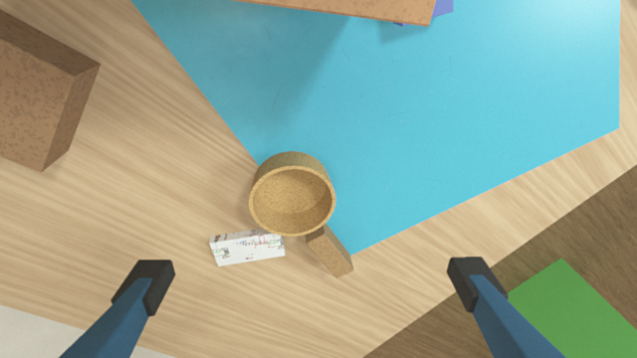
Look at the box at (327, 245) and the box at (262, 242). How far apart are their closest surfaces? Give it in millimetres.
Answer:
26 mm.
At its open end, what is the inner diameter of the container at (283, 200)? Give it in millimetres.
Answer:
73 mm.
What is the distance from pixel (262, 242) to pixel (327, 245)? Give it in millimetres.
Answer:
72 mm.
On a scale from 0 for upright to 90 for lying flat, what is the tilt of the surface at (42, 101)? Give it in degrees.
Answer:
90 deg.
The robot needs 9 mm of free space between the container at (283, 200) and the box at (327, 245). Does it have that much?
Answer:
Yes.
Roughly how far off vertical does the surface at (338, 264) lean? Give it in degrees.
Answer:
90 deg.
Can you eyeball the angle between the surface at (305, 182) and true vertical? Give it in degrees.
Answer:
90 deg.
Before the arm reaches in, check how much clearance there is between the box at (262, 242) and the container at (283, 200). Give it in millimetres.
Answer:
16 mm.
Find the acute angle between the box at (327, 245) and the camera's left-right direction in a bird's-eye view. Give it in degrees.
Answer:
60 deg.
